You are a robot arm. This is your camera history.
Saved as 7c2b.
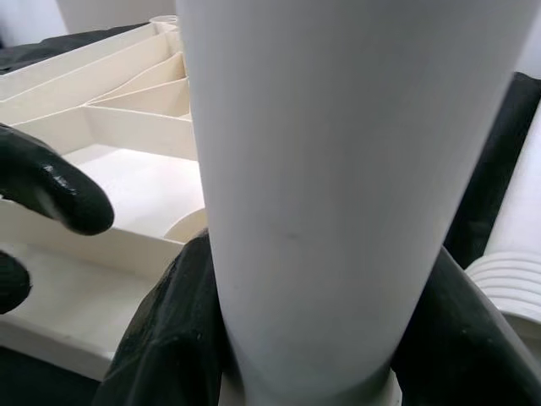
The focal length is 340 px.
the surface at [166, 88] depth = 0.32 m
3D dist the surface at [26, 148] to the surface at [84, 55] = 0.35 m
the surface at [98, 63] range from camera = 0.37 m
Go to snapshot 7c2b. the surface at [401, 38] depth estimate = 0.04 m
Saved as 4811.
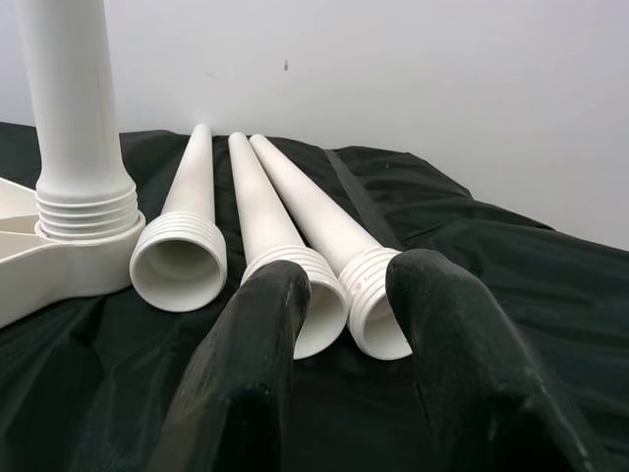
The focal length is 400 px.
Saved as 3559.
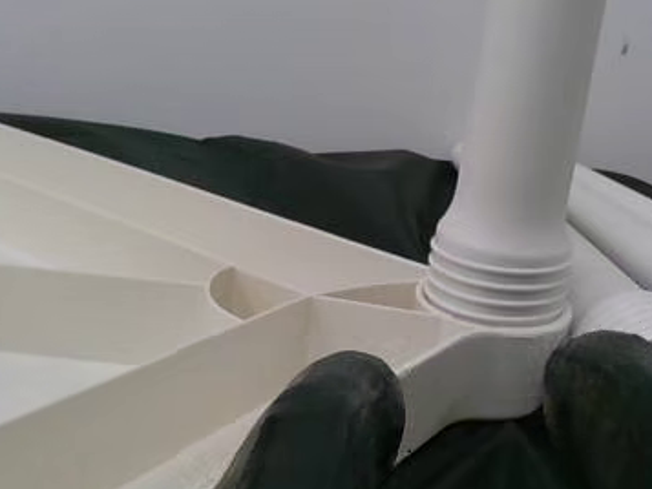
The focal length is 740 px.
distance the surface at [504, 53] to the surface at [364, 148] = 0.38 m
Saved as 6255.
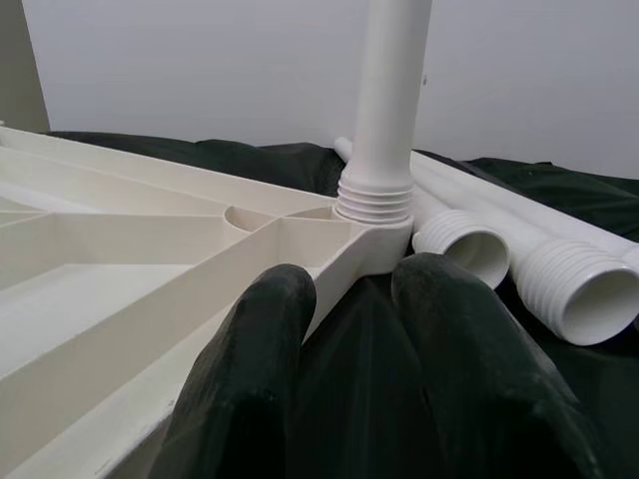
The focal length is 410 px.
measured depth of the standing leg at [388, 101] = 0.23 m
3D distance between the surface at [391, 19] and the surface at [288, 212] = 0.14 m
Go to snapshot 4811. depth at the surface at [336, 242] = 0.23 m
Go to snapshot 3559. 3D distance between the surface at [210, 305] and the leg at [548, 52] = 0.13 m
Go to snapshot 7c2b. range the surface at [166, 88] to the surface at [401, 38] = 0.32 m
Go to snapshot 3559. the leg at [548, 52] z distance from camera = 0.22 m
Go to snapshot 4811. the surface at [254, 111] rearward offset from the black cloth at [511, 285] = 0.32 m
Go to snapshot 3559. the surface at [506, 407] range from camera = 0.23 m
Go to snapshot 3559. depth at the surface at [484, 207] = 0.23 m
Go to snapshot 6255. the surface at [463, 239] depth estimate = 0.26 m
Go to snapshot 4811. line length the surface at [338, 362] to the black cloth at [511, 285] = 0.12 m
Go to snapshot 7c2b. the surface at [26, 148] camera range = 0.11 m
